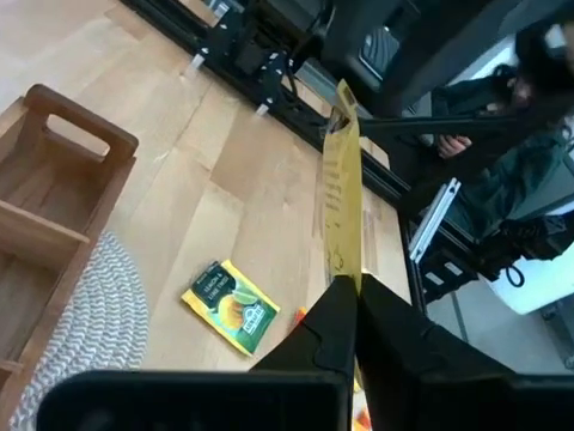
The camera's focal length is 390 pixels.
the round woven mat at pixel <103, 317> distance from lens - 26 centimetres.
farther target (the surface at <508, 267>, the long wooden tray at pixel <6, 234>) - The surface at <508, 267>.
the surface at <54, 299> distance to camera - 20 centimetres.
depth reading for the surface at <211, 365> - 30 centimetres.
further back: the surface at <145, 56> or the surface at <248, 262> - The surface at <145, 56>.
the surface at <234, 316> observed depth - 33 centimetres.
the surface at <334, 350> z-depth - 6 centimetres.
